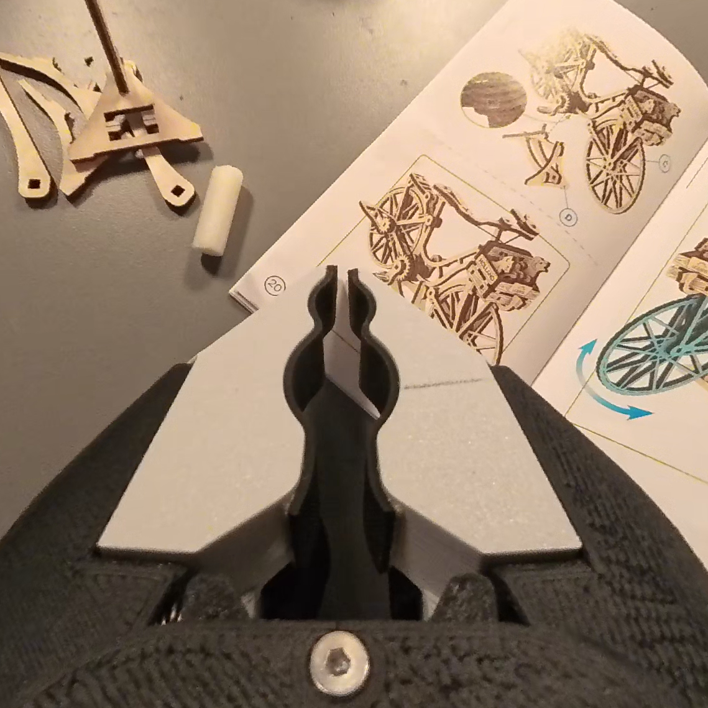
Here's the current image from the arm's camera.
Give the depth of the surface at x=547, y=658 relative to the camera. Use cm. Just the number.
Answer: 5.3
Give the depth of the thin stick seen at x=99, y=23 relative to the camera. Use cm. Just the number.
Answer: 13.1
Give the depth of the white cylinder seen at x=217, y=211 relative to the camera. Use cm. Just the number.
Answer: 14.6
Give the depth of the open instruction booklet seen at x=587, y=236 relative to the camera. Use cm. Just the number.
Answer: 16.3
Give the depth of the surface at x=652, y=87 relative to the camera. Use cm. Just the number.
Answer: 17.3
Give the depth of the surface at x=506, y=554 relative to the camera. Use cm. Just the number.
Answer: 6.7
